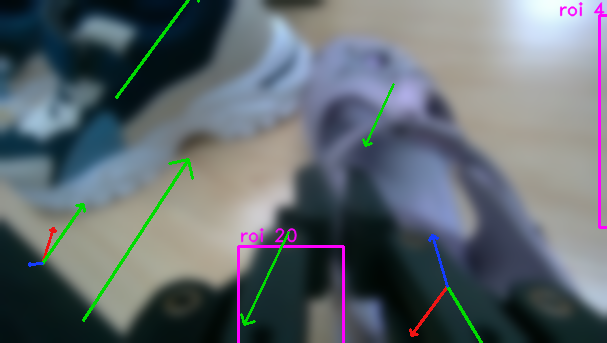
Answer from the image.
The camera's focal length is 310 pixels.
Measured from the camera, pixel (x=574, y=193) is 5.4 inches away.
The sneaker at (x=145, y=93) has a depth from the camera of 6.7 inches.
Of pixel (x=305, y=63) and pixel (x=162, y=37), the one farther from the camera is pixel (x=305, y=63).
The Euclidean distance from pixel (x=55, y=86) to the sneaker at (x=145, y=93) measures 7.5 inches.
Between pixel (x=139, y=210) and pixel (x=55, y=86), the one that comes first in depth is pixel (x=139, y=210).
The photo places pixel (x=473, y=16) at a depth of 8.6 inches.
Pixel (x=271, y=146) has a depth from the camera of 7.9 inches.
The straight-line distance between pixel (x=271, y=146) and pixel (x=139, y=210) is 3.7 inches.
